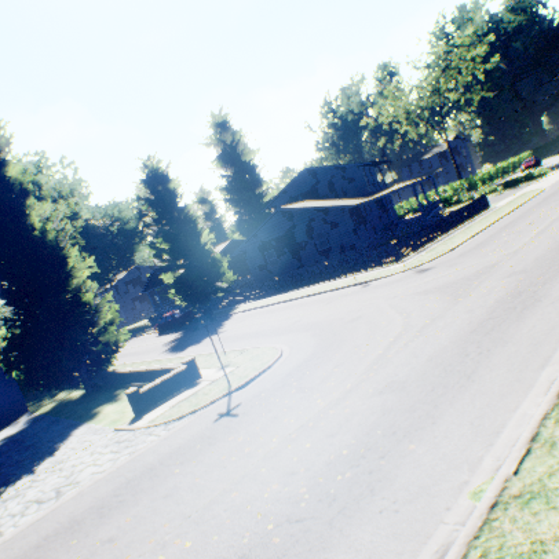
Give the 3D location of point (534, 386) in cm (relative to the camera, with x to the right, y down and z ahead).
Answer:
(431, 184, 782)

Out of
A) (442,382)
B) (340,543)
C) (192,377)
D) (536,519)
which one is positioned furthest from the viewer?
(192,377)

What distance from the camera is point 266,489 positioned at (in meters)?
7.49

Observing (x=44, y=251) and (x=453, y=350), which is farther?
(x=44, y=251)

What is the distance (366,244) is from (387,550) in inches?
1432

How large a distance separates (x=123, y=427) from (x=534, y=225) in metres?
21.0

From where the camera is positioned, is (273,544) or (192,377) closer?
(273,544)

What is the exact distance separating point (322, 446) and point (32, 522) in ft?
23.0

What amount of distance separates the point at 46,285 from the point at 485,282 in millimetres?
20439

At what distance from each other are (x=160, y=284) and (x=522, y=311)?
5302 centimetres

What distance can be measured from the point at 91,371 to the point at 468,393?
69.6 ft

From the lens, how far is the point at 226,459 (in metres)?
9.20

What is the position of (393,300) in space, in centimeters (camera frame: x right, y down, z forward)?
(446, 89, 1801)

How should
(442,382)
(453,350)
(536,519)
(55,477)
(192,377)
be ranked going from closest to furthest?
(536,519) < (442,382) < (453,350) < (55,477) < (192,377)

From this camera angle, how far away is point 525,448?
610 centimetres

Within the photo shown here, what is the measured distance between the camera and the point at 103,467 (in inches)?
444

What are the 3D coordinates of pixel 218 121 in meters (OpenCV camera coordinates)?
(-9.19, -22.92, 64.70)

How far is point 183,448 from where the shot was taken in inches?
420

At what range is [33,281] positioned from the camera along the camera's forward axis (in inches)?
873

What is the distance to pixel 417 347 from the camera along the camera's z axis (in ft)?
38.4

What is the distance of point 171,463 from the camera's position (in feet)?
32.8

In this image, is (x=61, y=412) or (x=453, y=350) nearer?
(x=453, y=350)

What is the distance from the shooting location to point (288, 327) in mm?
20908
